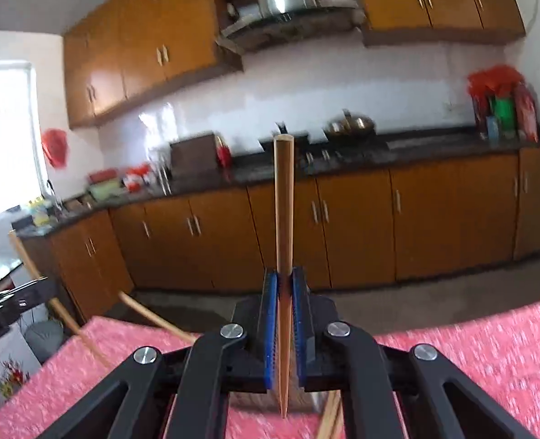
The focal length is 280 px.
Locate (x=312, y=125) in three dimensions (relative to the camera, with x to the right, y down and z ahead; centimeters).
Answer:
(28.9, -64.4, 182.9)

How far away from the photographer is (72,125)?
1.953 m

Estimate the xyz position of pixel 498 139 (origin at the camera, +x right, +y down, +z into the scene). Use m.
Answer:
(1.363, -0.461, 1.214)

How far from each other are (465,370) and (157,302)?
1993 millimetres

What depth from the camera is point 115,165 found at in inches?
94.28

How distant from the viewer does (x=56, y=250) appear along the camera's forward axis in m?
1.373

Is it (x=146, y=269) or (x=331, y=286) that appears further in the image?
(x=146, y=269)

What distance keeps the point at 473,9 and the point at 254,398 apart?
2.013 meters

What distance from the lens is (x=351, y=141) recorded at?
1500 mm

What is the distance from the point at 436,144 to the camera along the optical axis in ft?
4.668

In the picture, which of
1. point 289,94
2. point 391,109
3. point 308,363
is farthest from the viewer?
point 289,94

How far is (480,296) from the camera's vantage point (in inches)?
46.02

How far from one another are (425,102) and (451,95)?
216 mm

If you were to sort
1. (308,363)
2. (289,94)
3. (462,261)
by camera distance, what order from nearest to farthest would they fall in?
(308,363), (462,261), (289,94)

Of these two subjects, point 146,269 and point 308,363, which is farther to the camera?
point 146,269

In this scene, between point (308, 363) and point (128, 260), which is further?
point (128, 260)

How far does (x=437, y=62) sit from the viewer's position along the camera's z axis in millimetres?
1441

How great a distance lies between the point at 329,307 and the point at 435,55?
6.806ft

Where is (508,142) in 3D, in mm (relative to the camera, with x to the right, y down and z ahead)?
(1349, -420, 1116)

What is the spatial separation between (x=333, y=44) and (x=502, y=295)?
188.2 centimetres

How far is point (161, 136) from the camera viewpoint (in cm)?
216.7

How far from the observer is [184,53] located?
59.46 inches

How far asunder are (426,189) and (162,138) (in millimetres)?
1997
